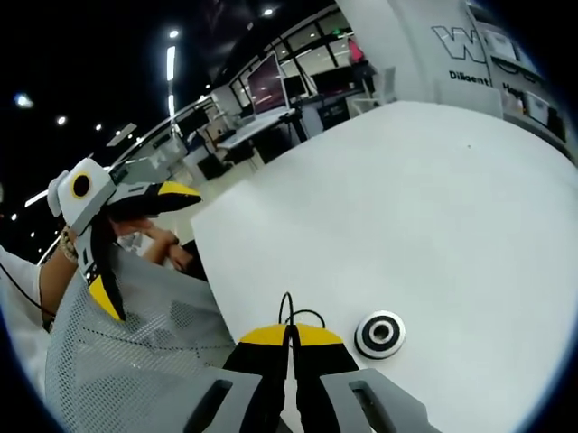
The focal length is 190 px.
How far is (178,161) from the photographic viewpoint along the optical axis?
435.6 cm

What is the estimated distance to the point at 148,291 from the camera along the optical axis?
7.19 inches

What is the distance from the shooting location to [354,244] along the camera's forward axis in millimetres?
227

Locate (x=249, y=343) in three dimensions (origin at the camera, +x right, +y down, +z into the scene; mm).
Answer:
(-19, 53, 75)

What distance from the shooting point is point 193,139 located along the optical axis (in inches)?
129.14

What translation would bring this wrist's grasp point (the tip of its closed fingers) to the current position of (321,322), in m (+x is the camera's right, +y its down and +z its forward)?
(0.025, 0.032, 0.047)

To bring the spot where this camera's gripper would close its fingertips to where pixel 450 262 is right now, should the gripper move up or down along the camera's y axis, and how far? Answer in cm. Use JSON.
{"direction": "up", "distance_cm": 2.5}

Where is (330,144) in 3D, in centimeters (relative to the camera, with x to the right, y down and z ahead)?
(11.5, -24.3, 51.0)

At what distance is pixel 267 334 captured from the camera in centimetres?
8.5

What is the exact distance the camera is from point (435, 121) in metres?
0.440

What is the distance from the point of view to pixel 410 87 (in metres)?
1.238

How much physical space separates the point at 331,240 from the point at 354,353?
0.146 metres

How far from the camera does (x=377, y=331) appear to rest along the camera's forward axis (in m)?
0.128

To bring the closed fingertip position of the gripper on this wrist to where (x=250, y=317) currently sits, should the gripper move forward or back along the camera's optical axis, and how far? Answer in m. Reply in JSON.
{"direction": "forward", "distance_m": 0.078}

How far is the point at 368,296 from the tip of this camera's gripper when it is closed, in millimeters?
88

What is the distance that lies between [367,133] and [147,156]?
5.668 metres

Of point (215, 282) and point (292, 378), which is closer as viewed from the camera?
point (292, 378)

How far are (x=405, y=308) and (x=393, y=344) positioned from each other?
46mm

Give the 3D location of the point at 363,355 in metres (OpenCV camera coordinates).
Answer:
(0.063, 0.111, 0.131)

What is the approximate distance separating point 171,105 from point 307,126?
168.35 inches

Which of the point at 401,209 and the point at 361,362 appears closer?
the point at 361,362

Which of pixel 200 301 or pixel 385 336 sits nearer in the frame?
pixel 385 336

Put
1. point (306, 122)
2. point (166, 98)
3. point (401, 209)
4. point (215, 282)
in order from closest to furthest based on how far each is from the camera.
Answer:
1. point (401, 209)
2. point (215, 282)
3. point (306, 122)
4. point (166, 98)

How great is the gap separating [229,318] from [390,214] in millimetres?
254

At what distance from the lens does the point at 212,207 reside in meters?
0.475

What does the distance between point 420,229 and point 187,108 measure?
5918 mm

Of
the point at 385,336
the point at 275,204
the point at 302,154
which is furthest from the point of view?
the point at 302,154
